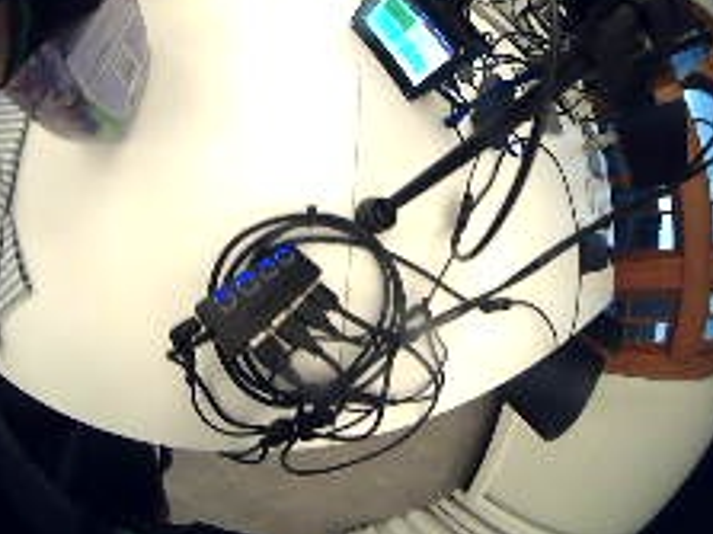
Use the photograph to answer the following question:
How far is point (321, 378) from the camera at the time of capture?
20.9cm

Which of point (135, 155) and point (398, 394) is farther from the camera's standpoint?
point (398, 394)

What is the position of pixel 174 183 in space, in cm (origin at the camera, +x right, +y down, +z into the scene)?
(-14.9, -6.2, 15.6)

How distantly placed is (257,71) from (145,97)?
113 mm

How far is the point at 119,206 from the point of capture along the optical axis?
5.41 inches

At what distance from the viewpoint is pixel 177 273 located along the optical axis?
0.538ft

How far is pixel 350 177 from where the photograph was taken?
0.21 m

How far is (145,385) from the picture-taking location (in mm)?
153

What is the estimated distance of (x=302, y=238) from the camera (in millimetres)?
184

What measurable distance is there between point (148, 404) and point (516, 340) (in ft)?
1.41

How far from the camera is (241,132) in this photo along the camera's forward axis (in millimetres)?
172

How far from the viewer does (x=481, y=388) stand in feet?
0.97

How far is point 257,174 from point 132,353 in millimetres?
192

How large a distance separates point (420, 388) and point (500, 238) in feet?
0.68

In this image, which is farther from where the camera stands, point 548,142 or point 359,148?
point 548,142

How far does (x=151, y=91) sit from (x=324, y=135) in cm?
17.7

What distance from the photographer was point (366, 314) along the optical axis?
0.22 metres

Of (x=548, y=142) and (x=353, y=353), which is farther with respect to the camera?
(x=548, y=142)

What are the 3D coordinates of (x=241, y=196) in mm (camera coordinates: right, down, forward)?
(-95, -56, 179)

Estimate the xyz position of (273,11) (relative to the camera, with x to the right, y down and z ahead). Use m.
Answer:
(-0.091, -0.289, 0.165)
